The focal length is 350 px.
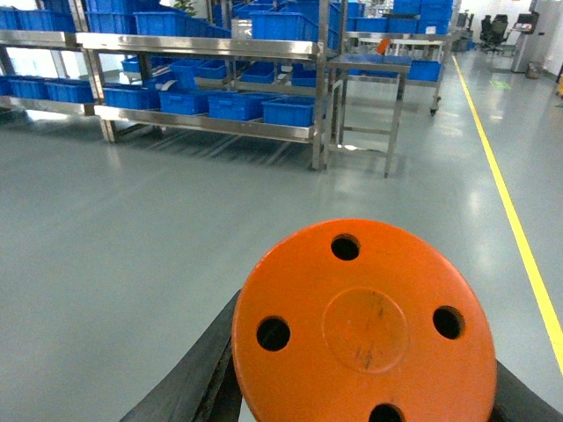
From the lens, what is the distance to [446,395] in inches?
2.47

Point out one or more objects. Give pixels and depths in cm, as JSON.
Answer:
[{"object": "orange cap", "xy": [365, 330], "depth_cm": 6.6}]

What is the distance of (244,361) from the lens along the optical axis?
2.60 inches

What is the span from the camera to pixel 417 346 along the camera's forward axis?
65mm

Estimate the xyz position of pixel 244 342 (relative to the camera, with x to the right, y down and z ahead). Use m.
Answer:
(-0.008, 0.023, 0.067)

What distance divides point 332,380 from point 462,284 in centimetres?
3.1

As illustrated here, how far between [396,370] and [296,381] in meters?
0.018

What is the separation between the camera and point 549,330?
139.0 cm

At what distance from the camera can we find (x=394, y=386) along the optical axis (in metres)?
0.063

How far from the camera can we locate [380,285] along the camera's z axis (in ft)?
0.220

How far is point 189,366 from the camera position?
7.1 cm

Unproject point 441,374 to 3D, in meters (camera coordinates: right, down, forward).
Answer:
(0.028, 0.028, 0.064)

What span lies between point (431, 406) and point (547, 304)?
1852 mm

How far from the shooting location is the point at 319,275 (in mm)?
68

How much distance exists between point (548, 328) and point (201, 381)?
5.734 feet
